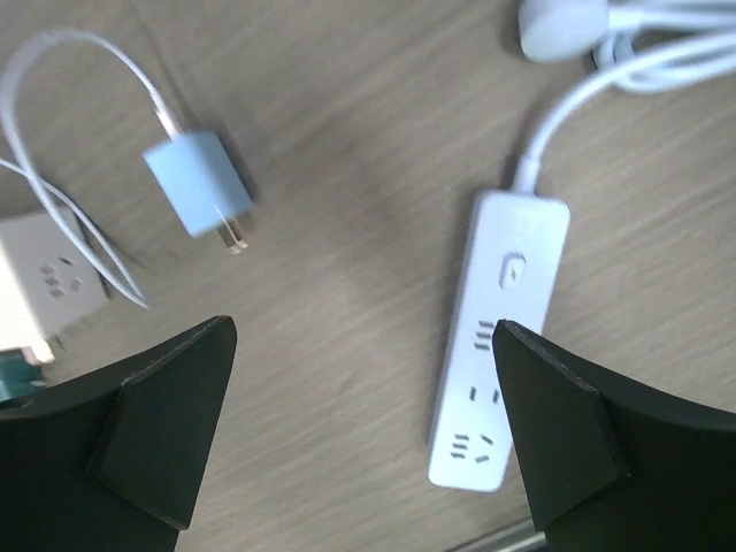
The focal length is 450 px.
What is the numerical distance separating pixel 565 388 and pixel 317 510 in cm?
26.5

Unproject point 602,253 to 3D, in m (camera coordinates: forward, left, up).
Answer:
(0.246, -0.128, 0.012)

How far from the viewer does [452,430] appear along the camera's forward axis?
0.827ft

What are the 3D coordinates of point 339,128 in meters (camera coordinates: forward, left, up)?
(0.233, 0.016, 0.076)

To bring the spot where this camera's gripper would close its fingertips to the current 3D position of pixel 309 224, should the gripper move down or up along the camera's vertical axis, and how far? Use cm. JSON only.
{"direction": "up", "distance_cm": 4.6}

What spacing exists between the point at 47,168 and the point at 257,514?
255 millimetres

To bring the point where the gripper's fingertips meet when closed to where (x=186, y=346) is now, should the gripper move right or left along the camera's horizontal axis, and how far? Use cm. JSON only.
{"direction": "left", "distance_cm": 4.4}

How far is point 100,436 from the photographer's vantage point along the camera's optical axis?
0.253 ft

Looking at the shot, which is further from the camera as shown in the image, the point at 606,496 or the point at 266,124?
the point at 266,124

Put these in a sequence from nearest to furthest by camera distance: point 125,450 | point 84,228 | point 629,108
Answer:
1. point 125,450
2. point 629,108
3. point 84,228

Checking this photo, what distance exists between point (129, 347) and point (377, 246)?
0.547 ft

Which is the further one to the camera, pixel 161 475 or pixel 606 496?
pixel 161 475

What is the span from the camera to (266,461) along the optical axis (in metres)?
0.297

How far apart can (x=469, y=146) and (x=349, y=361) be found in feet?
0.462

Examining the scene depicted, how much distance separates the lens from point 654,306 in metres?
0.253

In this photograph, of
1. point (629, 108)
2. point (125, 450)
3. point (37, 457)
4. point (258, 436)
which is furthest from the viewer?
point (258, 436)

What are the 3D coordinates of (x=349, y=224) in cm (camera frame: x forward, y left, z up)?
(24.8, 1.1, 2.8)

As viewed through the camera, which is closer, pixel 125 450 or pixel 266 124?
pixel 125 450

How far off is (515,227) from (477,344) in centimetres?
6.4

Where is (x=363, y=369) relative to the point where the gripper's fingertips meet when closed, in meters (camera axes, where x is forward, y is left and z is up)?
(0.124, 0.001, -0.039)

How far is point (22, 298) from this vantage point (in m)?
0.208

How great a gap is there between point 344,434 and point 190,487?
18.1cm

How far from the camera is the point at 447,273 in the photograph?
253 mm

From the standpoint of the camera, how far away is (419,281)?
256 mm

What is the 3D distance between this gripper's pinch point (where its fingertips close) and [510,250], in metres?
0.105

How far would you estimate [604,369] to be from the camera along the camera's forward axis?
0.326 feet

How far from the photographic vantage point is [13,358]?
274 millimetres
